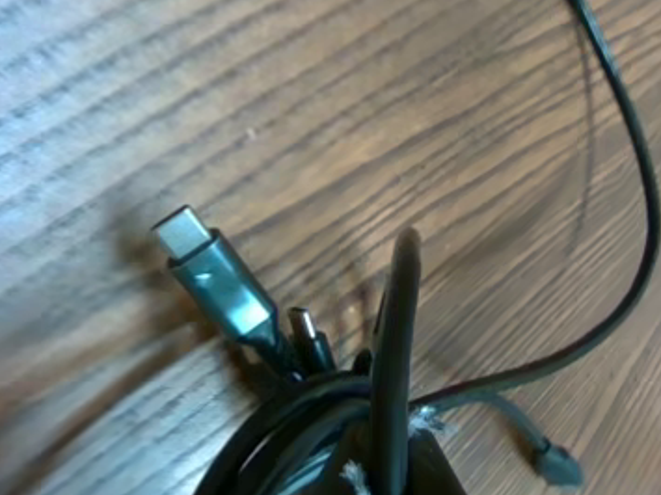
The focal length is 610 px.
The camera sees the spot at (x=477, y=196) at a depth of 19.5 cm.
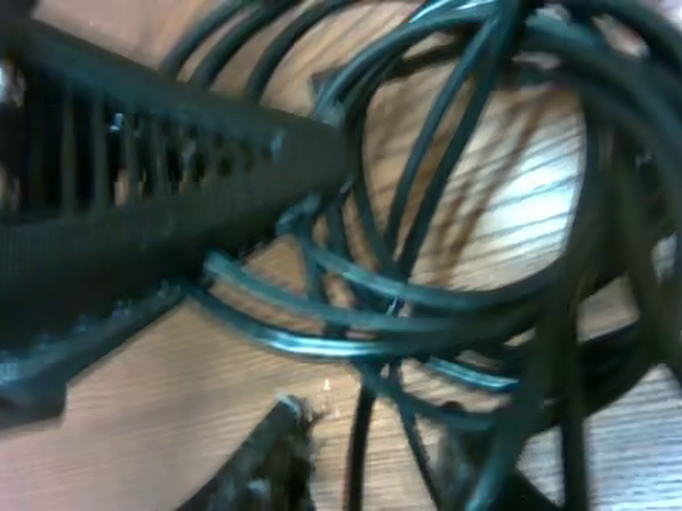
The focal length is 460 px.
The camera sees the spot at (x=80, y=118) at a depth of 9.2 cm.
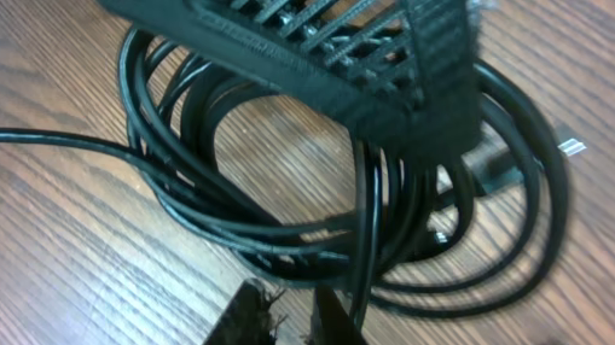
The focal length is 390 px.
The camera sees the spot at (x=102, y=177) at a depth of 24.0 cm.
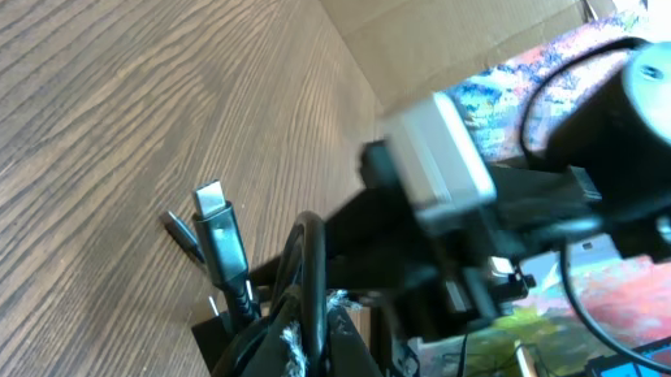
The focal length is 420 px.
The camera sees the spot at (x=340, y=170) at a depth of 58.8 cm.
